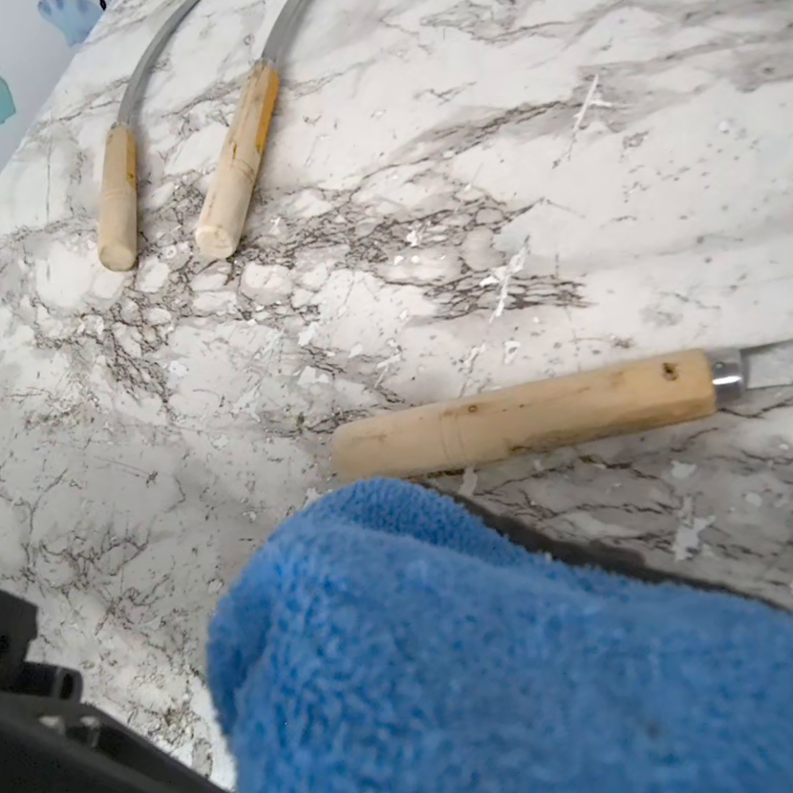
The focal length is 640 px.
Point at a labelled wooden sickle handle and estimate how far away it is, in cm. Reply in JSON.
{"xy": [654, 393], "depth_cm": 19.7}
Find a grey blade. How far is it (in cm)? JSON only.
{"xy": [278, 42], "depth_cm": 41.6}
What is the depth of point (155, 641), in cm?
27.9
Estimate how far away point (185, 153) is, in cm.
43.1
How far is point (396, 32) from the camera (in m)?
0.37
